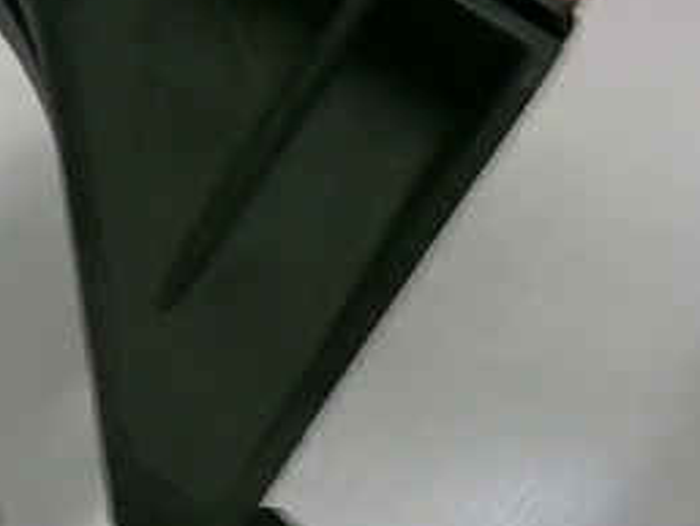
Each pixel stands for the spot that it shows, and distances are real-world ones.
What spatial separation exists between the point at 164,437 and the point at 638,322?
14.21 inches

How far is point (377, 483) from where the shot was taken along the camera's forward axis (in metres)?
0.401

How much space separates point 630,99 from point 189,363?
0.388 m

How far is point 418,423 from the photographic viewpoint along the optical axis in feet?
1.353

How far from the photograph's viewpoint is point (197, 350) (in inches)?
5.01

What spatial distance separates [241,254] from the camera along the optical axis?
0.131 m

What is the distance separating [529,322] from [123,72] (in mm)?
324

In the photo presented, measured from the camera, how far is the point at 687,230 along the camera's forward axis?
47.7cm

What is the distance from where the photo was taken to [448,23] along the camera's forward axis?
0.137 meters

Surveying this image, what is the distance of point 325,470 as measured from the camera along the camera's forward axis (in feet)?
1.295

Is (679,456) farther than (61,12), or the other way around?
(679,456)

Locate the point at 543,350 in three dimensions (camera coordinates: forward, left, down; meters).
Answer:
(0.439, -0.075, 0.035)

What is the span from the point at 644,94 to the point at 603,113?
22mm

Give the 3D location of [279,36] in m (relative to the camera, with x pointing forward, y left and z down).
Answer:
(0.140, 0.009, -0.028)

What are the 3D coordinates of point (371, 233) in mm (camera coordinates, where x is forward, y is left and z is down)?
(136, -2, -3)

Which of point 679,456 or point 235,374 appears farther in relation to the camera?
point 679,456

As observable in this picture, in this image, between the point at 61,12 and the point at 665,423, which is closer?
the point at 61,12

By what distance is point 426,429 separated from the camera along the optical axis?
0.413m

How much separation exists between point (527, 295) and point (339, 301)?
318 mm

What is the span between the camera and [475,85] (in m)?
0.141
